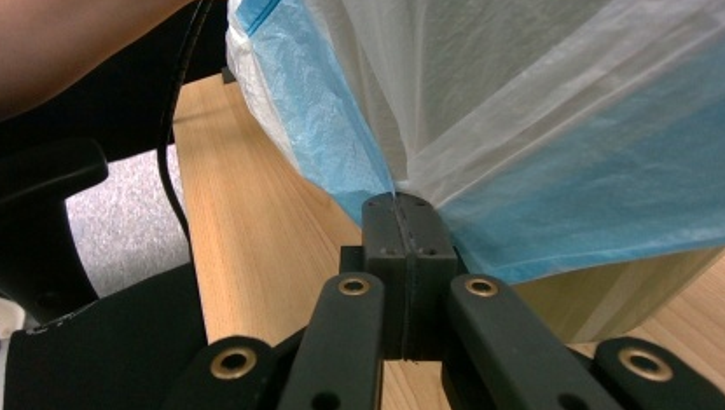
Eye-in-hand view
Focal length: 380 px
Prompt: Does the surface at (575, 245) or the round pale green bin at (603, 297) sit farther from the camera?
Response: round pale green bin at (603, 297)

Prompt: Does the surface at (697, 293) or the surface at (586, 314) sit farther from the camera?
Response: surface at (697, 293)

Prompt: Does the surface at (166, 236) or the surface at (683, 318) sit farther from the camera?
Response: surface at (166, 236)

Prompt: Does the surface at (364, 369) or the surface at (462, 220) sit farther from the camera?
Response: surface at (462, 220)

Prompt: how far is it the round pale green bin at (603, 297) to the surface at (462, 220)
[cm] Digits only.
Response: 9.0

